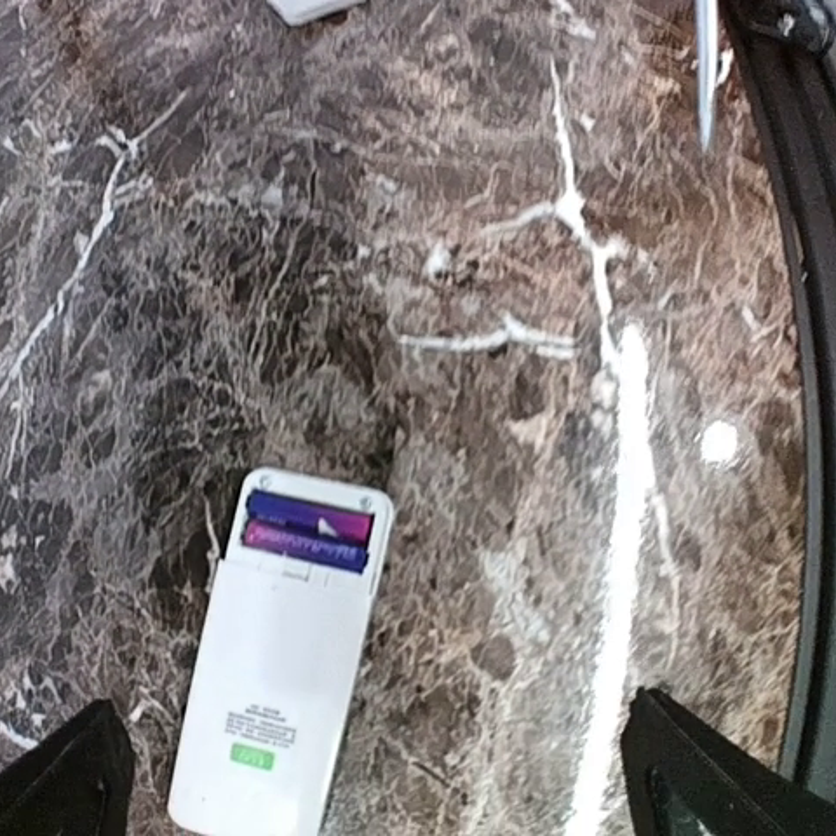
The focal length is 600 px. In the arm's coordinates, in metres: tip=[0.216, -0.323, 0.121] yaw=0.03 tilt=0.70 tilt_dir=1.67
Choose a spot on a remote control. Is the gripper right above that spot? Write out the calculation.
Remote control: at (277, 695)
Where the gripper would land: (397, 661)
Error right in the image: about -0.039 m
Error up in the image: about -0.011 m
Image right, in the arm's axes = (cos(yaw), sin(yaw)) = (cos(0.03), sin(0.03)) = (1.000, 0.030)
Image up, in the arm's axes = (-sin(yaw), cos(yaw)) = (-0.030, 1.000)
Move = error right * image right + error up * image up = -0.039 * (1.000, 0.030) + (-0.011) * (-0.030, 1.000) = (-0.039, -0.012) m
New position = tip + move = (0.216, -0.323) + (-0.039, -0.012) = (0.177, -0.335) m
Length of the move = sqrt((-0.039)^2 + (-0.012)^2) = 0.041 m
Lined up (within 0.02 m)? 0.041 >= 0.02, so no
